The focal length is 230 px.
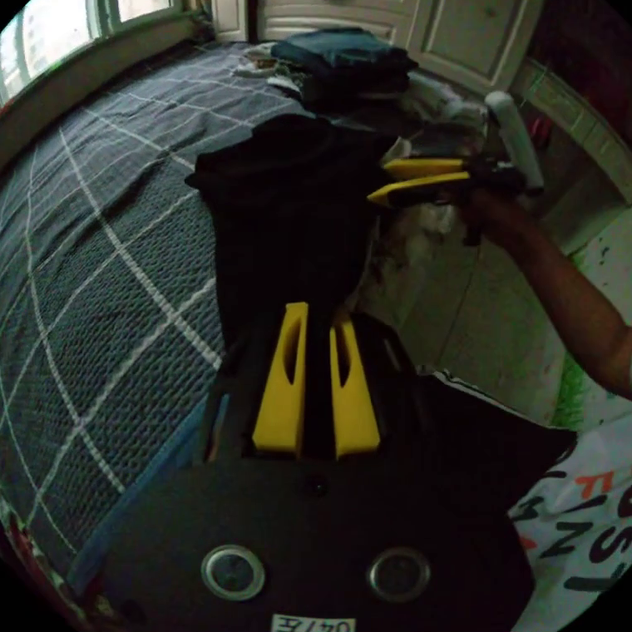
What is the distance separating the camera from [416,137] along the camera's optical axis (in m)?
0.61

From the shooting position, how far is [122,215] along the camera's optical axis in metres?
0.42

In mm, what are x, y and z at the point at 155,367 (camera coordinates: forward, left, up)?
(303, 241, -79)

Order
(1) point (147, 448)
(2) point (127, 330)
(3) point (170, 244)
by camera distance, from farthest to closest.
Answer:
(3) point (170, 244) > (2) point (127, 330) > (1) point (147, 448)

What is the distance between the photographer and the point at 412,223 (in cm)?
47.3

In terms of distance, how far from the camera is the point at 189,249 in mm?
390

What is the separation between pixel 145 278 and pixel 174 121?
28.92 inches

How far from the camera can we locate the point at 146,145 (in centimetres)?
53.3

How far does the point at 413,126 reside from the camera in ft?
2.10

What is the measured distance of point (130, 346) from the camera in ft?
1.01

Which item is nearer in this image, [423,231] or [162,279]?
[162,279]

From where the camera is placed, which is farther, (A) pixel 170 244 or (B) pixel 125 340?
(A) pixel 170 244

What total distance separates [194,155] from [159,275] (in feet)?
1.30

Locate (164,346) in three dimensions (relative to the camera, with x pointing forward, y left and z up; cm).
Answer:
(31.7, 23.3, -4.8)

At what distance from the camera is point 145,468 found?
245 millimetres

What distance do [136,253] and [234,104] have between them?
73.4cm

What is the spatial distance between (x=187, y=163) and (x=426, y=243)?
63.8 centimetres

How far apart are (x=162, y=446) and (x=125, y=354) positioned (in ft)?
0.51

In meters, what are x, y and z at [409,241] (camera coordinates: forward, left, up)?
(0.455, -0.197, 0.156)

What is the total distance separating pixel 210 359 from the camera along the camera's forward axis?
1.048 feet

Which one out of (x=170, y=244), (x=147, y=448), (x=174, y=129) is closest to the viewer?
(x=147, y=448)

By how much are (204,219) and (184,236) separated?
5.4cm

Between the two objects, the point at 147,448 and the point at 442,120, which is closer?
the point at 147,448
